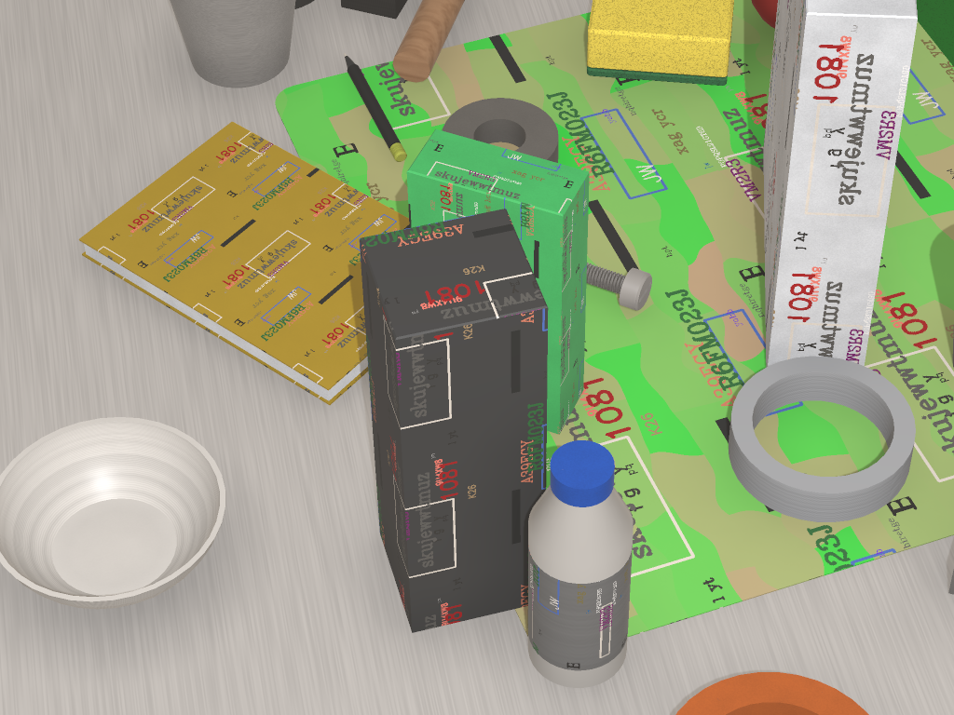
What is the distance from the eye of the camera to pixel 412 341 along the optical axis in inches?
41.53

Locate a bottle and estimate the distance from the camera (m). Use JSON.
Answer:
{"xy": [579, 570], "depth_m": 1.117}

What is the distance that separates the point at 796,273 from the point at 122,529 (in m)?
0.384

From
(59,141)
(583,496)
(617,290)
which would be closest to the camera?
(583,496)

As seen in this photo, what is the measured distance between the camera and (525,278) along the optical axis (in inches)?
42.34

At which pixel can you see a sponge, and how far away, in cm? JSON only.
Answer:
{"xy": [660, 40], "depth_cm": 148.0}

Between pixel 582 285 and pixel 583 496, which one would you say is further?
pixel 582 285

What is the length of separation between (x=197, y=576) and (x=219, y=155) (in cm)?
31.3

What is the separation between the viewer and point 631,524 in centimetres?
112.7

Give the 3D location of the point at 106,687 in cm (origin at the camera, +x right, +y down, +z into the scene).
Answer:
(-18.6, 16.6, 119.2)

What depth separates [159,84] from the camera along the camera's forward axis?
1512 mm

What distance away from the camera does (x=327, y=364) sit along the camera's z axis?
132.2 cm

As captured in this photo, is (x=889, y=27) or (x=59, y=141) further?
(x=59, y=141)

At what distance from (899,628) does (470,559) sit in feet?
0.735

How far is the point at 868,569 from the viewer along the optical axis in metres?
1.236

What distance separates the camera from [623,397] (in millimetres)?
1320

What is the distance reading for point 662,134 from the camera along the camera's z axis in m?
1.470

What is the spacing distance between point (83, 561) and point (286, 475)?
120mm

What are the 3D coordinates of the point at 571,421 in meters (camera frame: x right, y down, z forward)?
(0.052, 0.035, 1.309)
